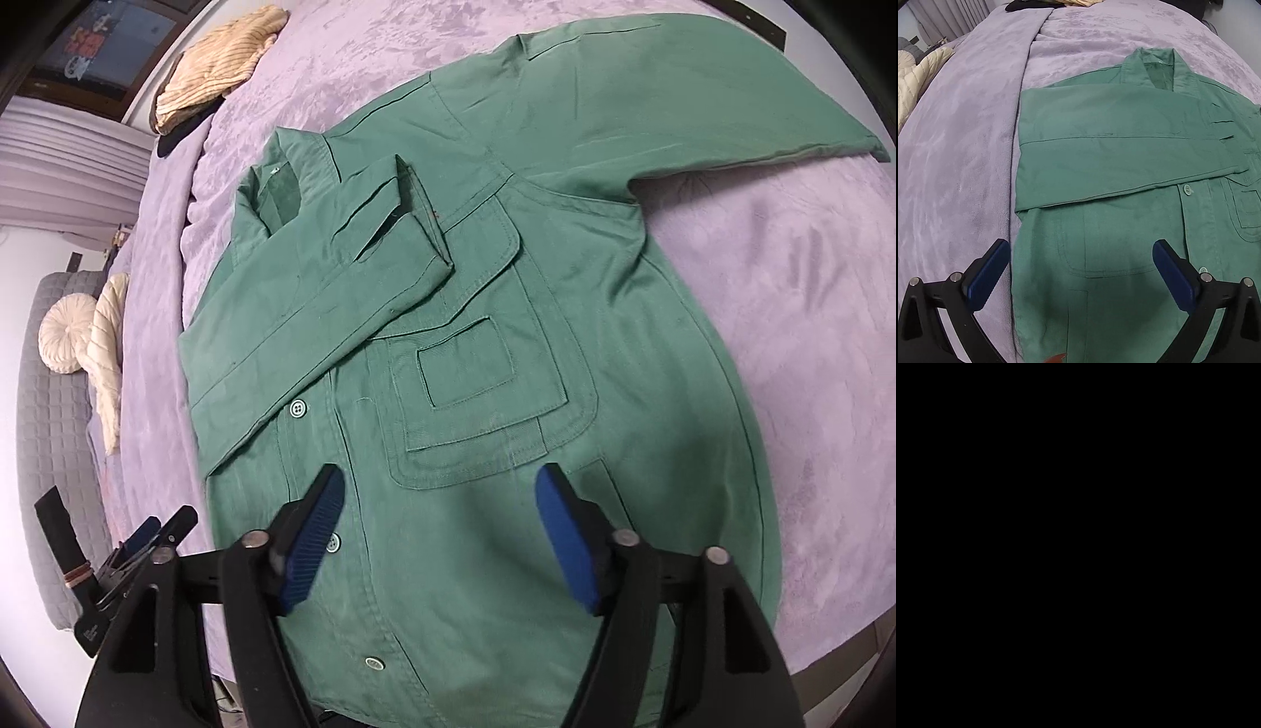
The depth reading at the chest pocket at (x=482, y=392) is 19.3 centimetres.
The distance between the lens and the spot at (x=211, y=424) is 34.7 centimetres.
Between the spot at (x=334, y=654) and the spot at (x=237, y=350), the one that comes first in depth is the spot at (x=334, y=654).
